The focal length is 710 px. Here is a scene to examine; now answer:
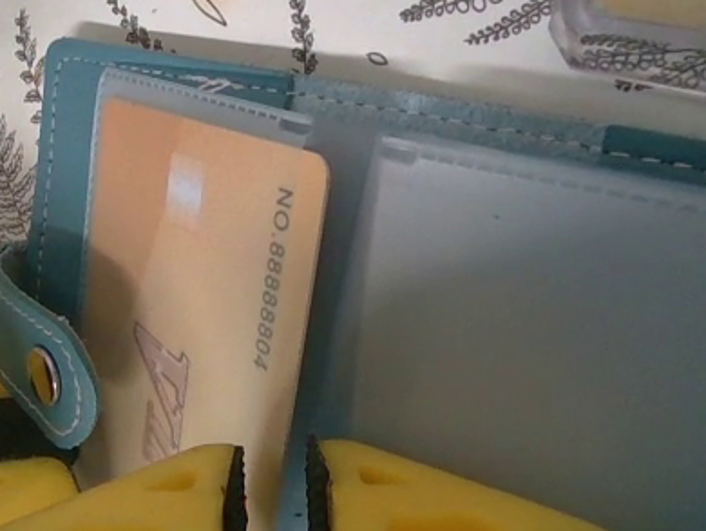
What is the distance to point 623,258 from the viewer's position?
0.074m

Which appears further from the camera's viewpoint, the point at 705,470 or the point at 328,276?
the point at 328,276

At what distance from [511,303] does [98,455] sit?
85 mm

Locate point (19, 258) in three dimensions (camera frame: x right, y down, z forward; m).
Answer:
(-0.066, -0.001, 0.134)

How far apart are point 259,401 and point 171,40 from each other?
0.063 metres

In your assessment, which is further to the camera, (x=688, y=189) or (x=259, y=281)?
(x=259, y=281)

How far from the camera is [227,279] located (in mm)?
98

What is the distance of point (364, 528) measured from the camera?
70mm

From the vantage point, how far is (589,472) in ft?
0.256

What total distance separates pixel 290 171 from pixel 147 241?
0.034 meters

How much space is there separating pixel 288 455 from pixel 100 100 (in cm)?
6.7

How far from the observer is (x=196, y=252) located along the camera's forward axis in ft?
0.335

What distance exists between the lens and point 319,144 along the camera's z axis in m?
0.092

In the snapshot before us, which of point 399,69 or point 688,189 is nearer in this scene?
point 688,189

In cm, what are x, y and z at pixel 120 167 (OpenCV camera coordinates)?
(-3.9, -1.6, 11.4)

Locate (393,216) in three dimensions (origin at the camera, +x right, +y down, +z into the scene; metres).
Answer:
(0.005, -0.006, 0.088)

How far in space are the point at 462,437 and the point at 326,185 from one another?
0.109 ft

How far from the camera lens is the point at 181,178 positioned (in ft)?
0.337

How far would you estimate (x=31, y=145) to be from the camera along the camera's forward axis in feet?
0.462

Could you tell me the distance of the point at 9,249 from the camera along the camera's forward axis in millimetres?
132
